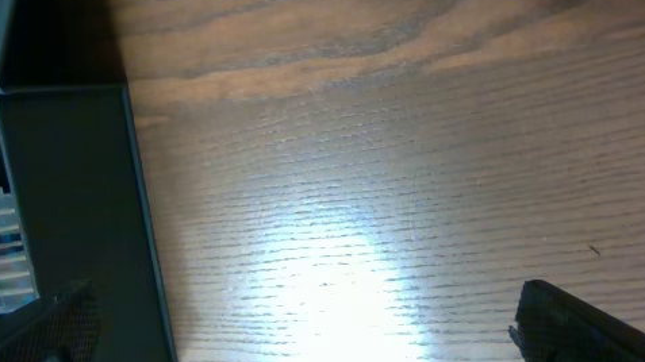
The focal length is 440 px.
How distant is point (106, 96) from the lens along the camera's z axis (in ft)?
0.748

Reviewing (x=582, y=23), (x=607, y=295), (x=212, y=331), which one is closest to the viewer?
(x=582, y=23)

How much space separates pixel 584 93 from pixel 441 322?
0.131 m

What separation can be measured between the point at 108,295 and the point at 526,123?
0.730 ft

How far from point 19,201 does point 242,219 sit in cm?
10.7

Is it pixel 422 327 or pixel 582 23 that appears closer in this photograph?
pixel 582 23

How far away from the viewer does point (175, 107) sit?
0.782 ft

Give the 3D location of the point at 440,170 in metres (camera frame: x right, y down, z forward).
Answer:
(0.057, -0.005, 0.216)

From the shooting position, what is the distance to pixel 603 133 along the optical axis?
0.197 meters

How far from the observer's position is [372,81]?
0.697 ft

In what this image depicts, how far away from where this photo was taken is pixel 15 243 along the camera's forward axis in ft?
0.842

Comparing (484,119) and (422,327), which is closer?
(484,119)

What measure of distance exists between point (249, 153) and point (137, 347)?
0.414 ft

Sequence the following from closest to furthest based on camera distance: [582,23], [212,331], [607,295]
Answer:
[582,23], [607,295], [212,331]

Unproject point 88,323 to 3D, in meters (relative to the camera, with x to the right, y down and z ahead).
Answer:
(-0.049, 0.030, 0.091)

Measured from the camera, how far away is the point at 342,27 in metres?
0.209

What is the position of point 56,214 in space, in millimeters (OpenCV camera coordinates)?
(-124, 15, 198)

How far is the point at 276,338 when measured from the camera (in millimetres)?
260

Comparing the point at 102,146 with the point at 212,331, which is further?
the point at 212,331

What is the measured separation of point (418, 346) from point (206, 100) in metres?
0.175

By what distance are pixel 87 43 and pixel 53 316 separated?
0.211 meters

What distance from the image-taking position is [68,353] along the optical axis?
0.083 metres

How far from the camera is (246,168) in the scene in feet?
0.781
